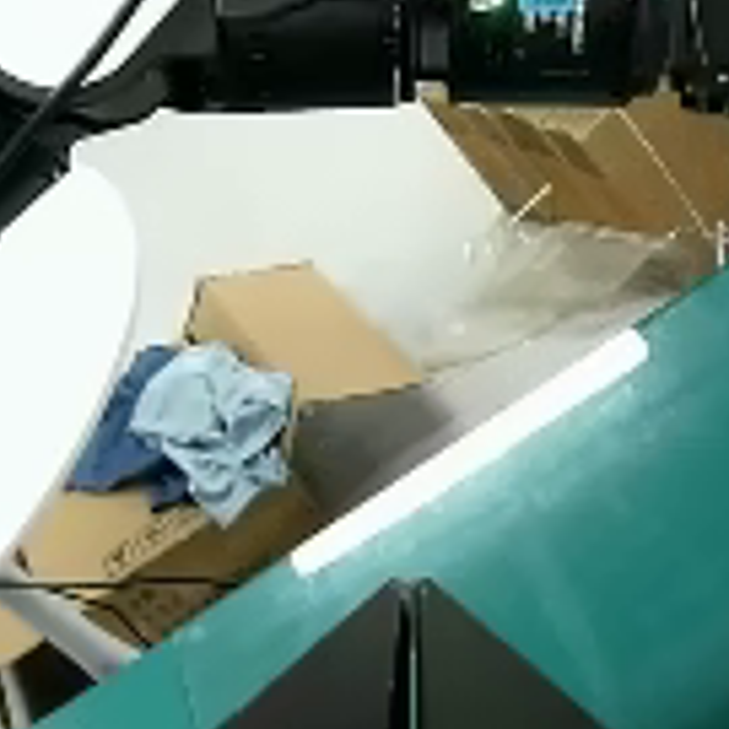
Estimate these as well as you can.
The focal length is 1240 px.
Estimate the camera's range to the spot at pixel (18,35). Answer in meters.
0.341
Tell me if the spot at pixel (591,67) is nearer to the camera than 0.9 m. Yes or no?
Yes
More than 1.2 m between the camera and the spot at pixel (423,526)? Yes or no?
No
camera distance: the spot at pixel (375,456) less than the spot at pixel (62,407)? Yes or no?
No
